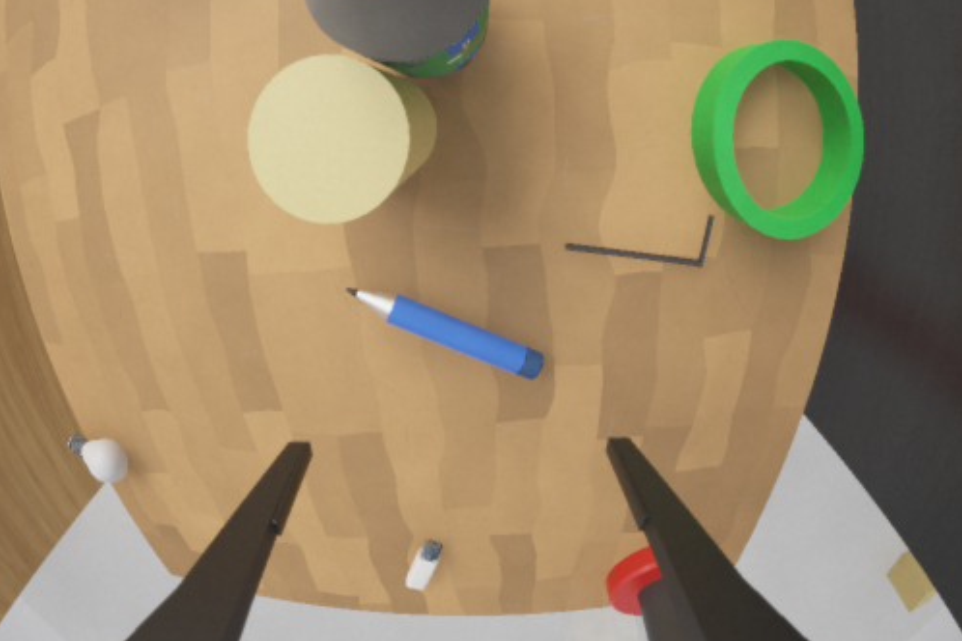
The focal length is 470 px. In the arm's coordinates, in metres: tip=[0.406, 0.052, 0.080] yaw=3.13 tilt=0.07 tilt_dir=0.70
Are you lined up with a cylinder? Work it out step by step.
Cylinder: pixel (337, 138)
Where the gripper would land: (469, 294)
Offset right in the picture ≈ -0.035 m
Offset up in the picture ≈ 0.081 m
Picture right, in the arm's axes = (cos(yaw), sin(yaw)) = (cos(3.13), sin(3.13)) = (-1.000, 0.012)
Picture up, in the arm's axes = (-sin(yaw), cos(yaw)) = (-0.012, -1.000)
Move = offset right × picture right + offset up × picture up = -0.035 × (-1.000, 0.012) + 0.081 × (-0.012, -1.000) = (0.034, -0.081) m
Target = tip + move = (0.406, 0.052) + (0.034, -0.081) = (0.440, -0.029) m
Distance to move = √(0.034² + (-0.081)²) = 0.088 m
Lined up (within 0.02 m)? 0.088 ≥ 0.02, so no
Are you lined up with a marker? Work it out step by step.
Marker: pixel (452, 333)
Where the gripper would land: (469, 294)
Offset right in the picture ≈ -0.008 m
Offset up in the picture ≈ -0.014 m
Picture right, in the arm's axes = (cos(yaw), sin(yaw)) = (cos(3.13), sin(3.13)) = (-1.000, 0.012)
Picture up, in the arm's axes = (-sin(yaw), cos(yaw)) = (-0.012, -1.000)
Move = offset right × picture right + offset up × picture up = -0.008 × (-1.000, 0.012) + (-0.014) × (-0.012, -1.000) = (0.008, 0.014) m
Target = tip + move = (0.406, 0.052) + (0.008, 0.014) = (0.414, 0.066) m
Distance to move = √(0.008² + 0.014²) = 0.016 m
Lined up (within 0.02 m)? 0.016 < 0.02, so yes
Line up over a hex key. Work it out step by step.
Hex key: pixel (650, 255)
Where the gripper would land: (469, 294)
Offset right in the picture ≈ 0.089 m
Offset up in the picture ≈ 0.021 m
Picture right, in the arm's axes = (cos(yaw), sin(yaw)) = (cos(3.13), sin(3.13)) = (-1.000, 0.012)
Picture up, in the arm's axes = (-sin(yaw), cos(yaw)) = (-0.012, -1.000)
Move = offset right × picture right + offset up × picture up = 0.089 × (-1.000, 0.012) + 0.021 × (-0.012, -1.000) = (-0.089, -0.020) m
Target = tip + move = (0.406, 0.052) + (-0.089, -0.020) = (0.317, 0.032) m
Distance to move = √((-0.089)² + (-0.020)²) = 0.091 m
Lined up to begin with (within 0.02 m)? 0.091 ≥ 0.02, so no
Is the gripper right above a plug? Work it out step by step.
Plug: pixel (424, 564)
Where the gripper would land: (469, 294)
Offset right in the picture ≈ -0.033 m
Offset up in the picture ≈ -0.205 m
Picture right, in the arm's axes = (cos(yaw), sin(yaw)) = (cos(3.13), sin(3.13)) = (-1.000, 0.012)
Picture up, in the arm's axes = (-sin(yaw), cos(yaw)) = (-0.012, -1.000)
Move = offset right × picture right + offset up × picture up = -0.033 × (-1.000, 0.012) + (-0.205) × (-0.012, -1.000) = (0.035, 0.205) m
Target = tip + move = (0.406, 0.052) + (0.035, 0.205) = (0.441, 0.257) m
Distance to move = √(0.035² + 0.205²) = 0.208 m
Lined up (within 0.02 m)? 0.208 ≥ 0.02, so no
